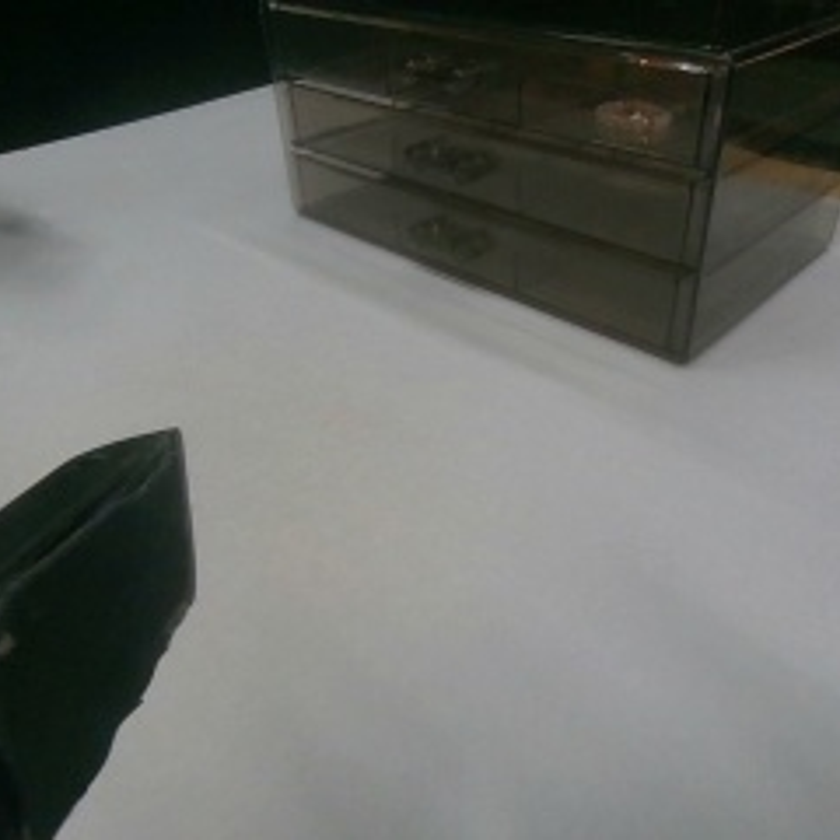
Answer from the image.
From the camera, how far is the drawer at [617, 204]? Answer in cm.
Around 26.4cm
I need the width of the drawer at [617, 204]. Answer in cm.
Around 2.6cm
